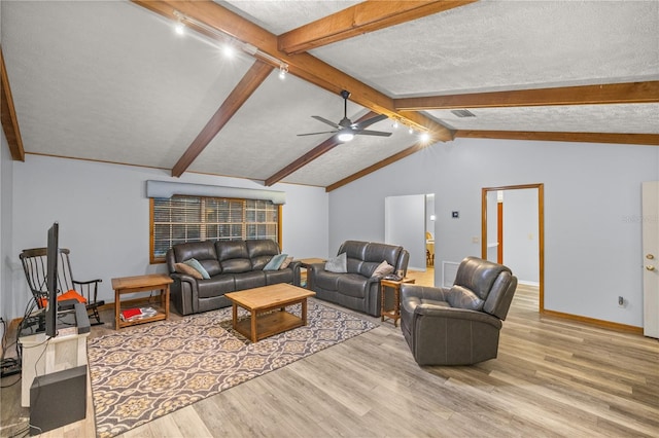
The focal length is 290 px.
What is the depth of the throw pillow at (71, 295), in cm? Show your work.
Edges: (57, 296), (86, 298)
Real span ≈ 36.8 cm
Span in the image = √((86 - 57)² + (298 - 296)²) = 29 px
Distance = focal length · real span / span in the image = 290 · 36.8 / 29 = 368.0 cm
